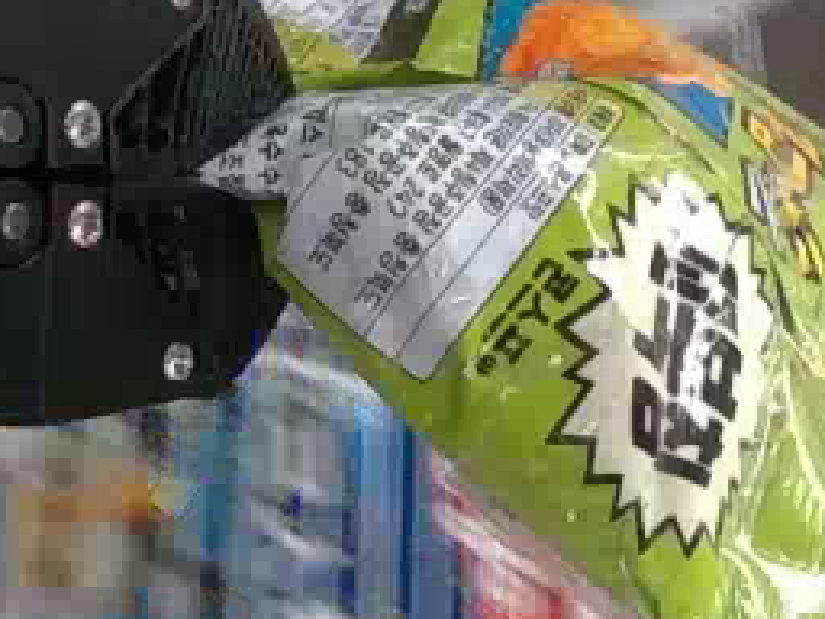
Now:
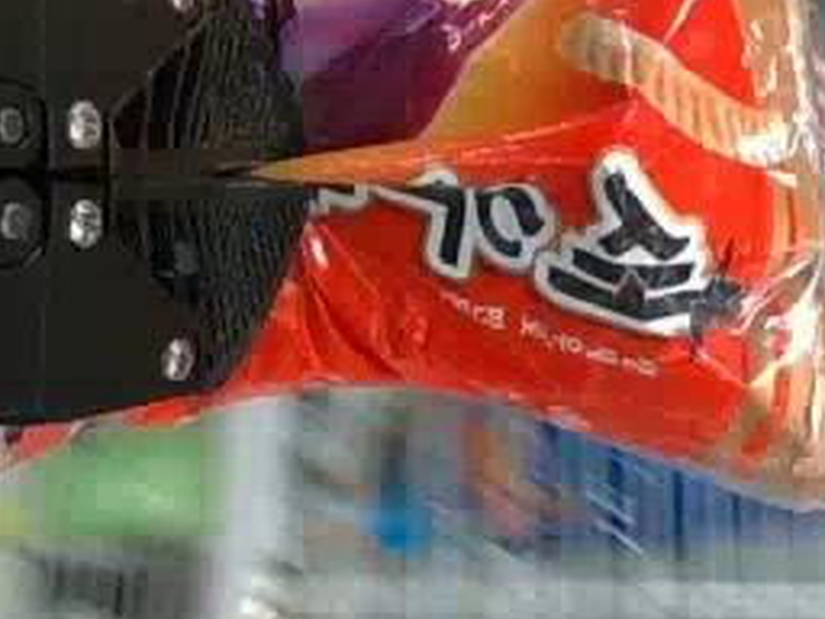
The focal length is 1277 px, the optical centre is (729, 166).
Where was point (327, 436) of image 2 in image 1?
out of view
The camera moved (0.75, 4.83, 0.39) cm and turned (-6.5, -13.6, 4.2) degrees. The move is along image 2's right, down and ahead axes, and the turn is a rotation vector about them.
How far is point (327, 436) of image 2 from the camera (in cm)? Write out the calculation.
Same point in image 1: out of view, so can't triangulate
Estimated depth ≈ 50.0 cm
